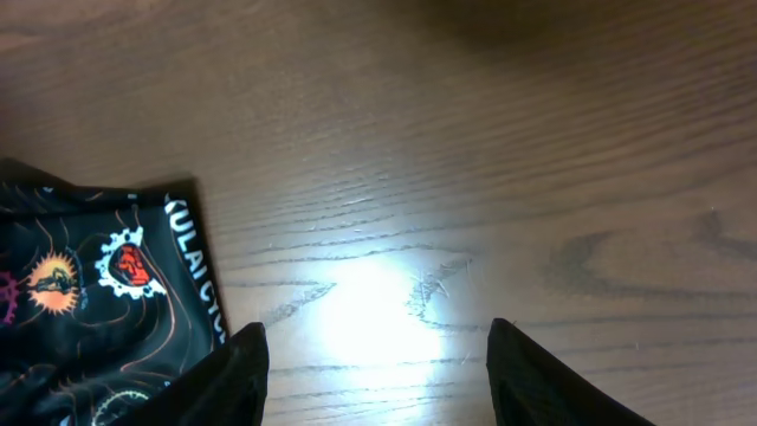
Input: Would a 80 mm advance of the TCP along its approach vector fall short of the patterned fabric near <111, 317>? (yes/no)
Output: Yes
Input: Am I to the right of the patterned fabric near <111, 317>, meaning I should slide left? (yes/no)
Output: Yes
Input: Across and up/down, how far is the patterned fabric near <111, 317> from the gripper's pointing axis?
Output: 170 mm to the left; 92 mm down
